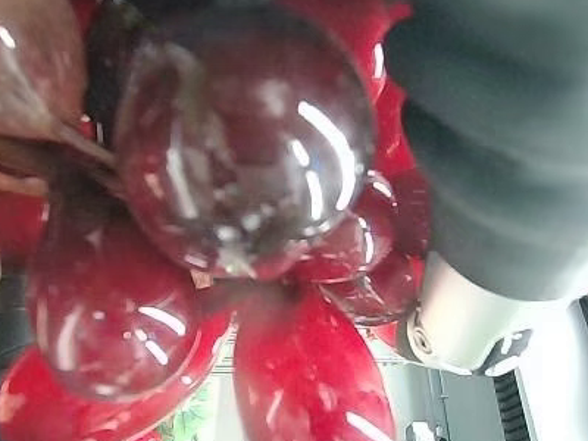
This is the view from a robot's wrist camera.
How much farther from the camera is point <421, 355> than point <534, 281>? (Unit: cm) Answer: 2.8cm.
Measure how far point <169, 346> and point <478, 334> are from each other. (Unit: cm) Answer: 5.1cm.
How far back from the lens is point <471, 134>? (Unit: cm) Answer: 5.8cm.
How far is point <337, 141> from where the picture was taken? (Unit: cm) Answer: 5.5cm.
